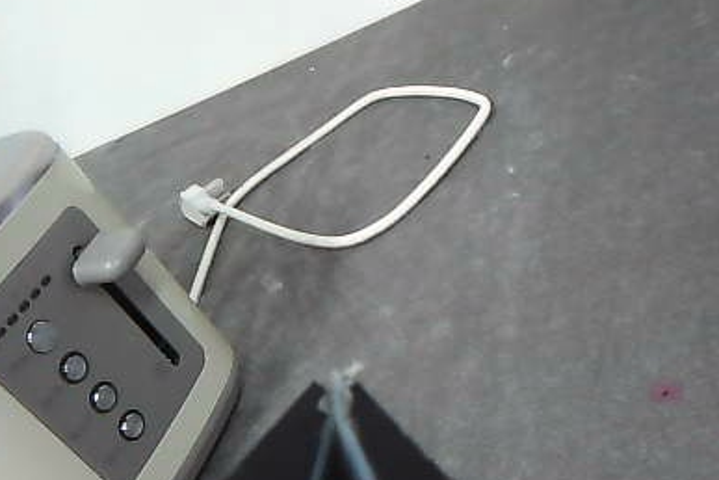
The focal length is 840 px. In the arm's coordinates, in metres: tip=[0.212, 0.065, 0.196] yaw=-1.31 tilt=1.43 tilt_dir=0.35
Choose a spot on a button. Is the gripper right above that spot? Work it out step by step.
Button: at (41, 337)
Spot straight below the gripper: below the image
Offset right in the image ≈ -0.176 m
Offset up in the image ≈ 0.182 m
Image right, in the arm's axes = (cos(yaw), sin(yaw)) = (cos(-1.31), sin(-1.31)) = (0.258, -0.966)
Image up, in the arm's axes = (-sin(yaw), cos(yaw)) = (0.966, 0.258)
Move = offset right * image right + offset up * image up = -0.176 * (0.258, -0.966) + 0.182 * (0.966, 0.258) = (0.130, 0.217) m
New position = tip + move = (0.212, 0.065) + (0.130, 0.217) = (0.342, 0.282) m
Distance to move = sqrt(0.130^2 + 0.217^2) = 0.253 m
Lined up (within 0.02 m)? 0.253 >= 0.02, so no
